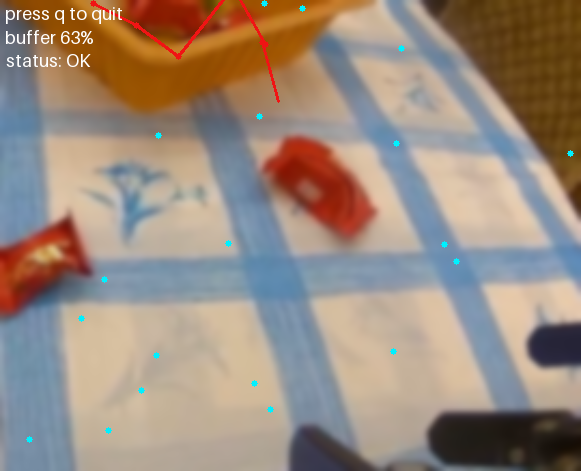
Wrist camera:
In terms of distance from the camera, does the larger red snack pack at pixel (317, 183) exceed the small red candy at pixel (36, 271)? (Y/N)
Y
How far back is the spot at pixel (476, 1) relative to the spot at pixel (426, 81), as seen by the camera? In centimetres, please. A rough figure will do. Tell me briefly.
Looks like 51 cm.
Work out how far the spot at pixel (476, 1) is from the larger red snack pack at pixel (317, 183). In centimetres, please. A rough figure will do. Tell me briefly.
Close to 84 cm.
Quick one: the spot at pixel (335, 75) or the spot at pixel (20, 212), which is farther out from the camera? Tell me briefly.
The farther one is the spot at pixel (335, 75).
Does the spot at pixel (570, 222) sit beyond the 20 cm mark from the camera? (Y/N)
Y
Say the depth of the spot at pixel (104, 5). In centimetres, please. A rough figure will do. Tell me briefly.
Close to 40 cm.
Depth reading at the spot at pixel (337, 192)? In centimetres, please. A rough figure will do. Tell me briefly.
The spot at pixel (337, 192) sits about 35 cm away.
